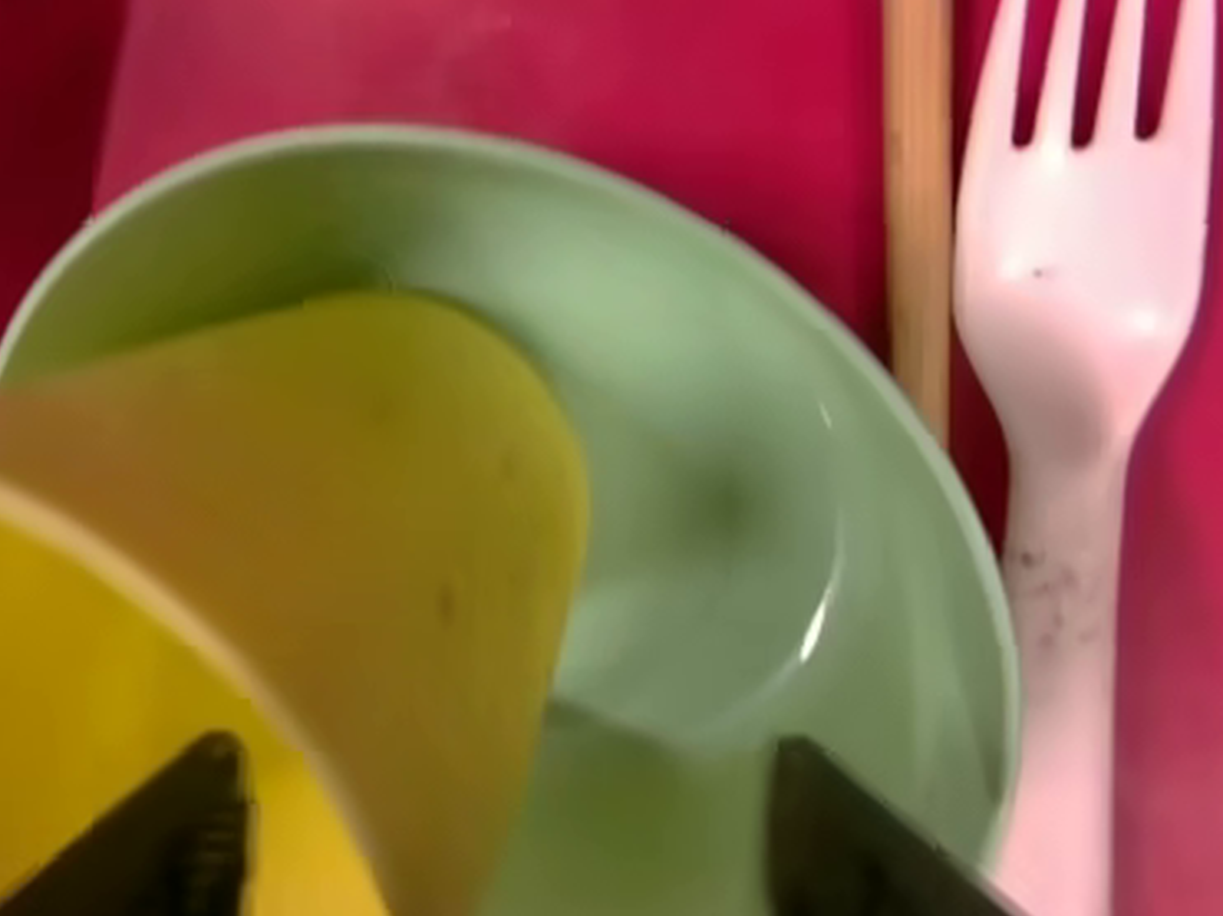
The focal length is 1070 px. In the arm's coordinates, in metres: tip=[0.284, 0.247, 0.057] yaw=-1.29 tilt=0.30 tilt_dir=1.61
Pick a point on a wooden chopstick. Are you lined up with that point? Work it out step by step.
Wooden chopstick: pixel (914, 70)
Where the gripper would land: (501, 785)
Error right in the picture ~ 0.030 m
Error up in the picture ~ 0.058 m
Picture right, in the arm's axes = (cos(yaw), sin(yaw)) = (cos(-1.29), sin(-1.29)) = (0.277, -0.961)
Picture up, in the arm's axes = (-sin(yaw), cos(yaw)) = (0.961, 0.277)
Move = error right * picture right + error up * picture up = 0.030 * (0.277, -0.961) + 0.058 * (0.961, 0.277) = (0.064, -0.013) m
Goal = tip + move = (0.284, 0.247) + (0.064, -0.013) = (0.348, 0.234) m
Distance to move = sqrt(0.064**2 + (-0.013)**2) = 0.065 m
Lined up (within 0.02 m)? 0.065 >= 0.02, so no
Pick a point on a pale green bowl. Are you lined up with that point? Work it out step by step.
Pale green bowl: pixel (743, 462)
Where the gripper would land: (501, 785)
Error right in the picture ~ 0.015 m
Error up in the picture ~ 0.006 m
Picture right, in the arm's axes = (cos(yaw), sin(yaw)) = (cos(-1.29), sin(-1.29)) = (0.277, -0.961)
Picture up, in the arm's axes = (-sin(yaw), cos(yaw)) = (0.961, 0.277)
Move = error right * picture right + error up * picture up = 0.015 * (0.277, -0.961) + 0.006 * (0.961, 0.277) = (0.010, -0.013) m
Goal = tip + move = (0.284, 0.247) + (0.010, -0.013) = (0.294, 0.234) m
Distance to move = sqrt(0.010**2 + (-0.013)**2) = 0.016 m
Lined up (within 0.02 m)? 0.016 < 0.02, so yes
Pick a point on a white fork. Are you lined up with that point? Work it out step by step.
White fork: pixel (1079, 196)
Where the gripper would land: (501, 785)
Error right in the picture ~ 0.049 m
Error up in the picture ~ 0.044 m
Picture right, in the arm's axes = (cos(yaw), sin(yaw)) = (cos(-1.29), sin(-1.29)) = (0.277, -0.961)
Picture up, in the arm's axes = (-sin(yaw), cos(yaw)) = (0.961, 0.277)
Move = error right * picture right + error up * picture up = 0.049 * (0.277, -0.961) + 0.044 * (0.961, 0.277) = (0.056, -0.035) m
Goal = tip + move = (0.284, 0.247) + (0.056, -0.035) = (0.340, 0.212) m
Distance to move = sqrt(0.056**2 + (-0.035)**2) = 0.066 m
Lined up (within 0.02 m)? 0.066 >= 0.02, so no
